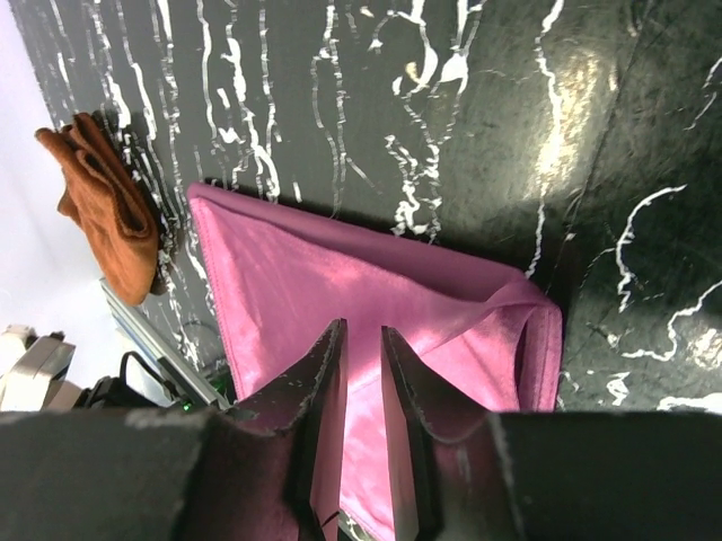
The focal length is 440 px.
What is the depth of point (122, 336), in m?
0.750
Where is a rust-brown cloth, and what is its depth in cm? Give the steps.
Position in the image: (104, 202)
Edge pixels: (55, 131), (151, 283)
Span in the image = sqrt((151 - 55)^2 + (283 - 131)^2) = 180 px
Real span ≈ 15.9 cm
Depth = focal length * real span / span in the image = 440 * 15.9 / 180 = 38.9 cm
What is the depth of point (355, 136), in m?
0.179
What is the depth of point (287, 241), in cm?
23.0
